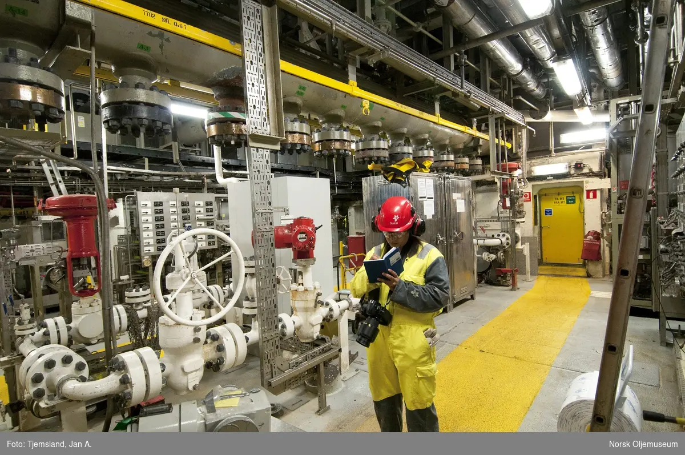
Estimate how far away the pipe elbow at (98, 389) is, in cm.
176.6
